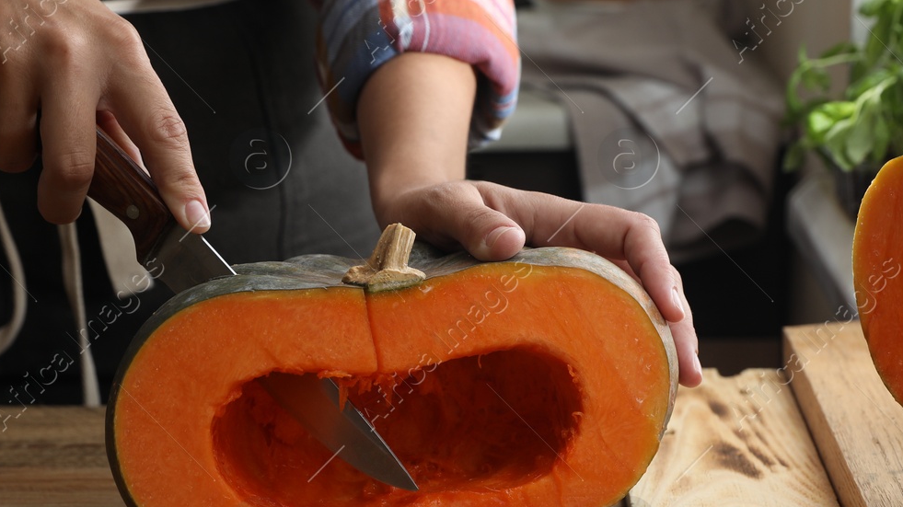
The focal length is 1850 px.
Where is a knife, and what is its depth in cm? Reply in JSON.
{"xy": [208, 264], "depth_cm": 84.6}
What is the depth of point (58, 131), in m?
0.804
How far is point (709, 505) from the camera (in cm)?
89.2
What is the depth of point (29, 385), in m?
1.157
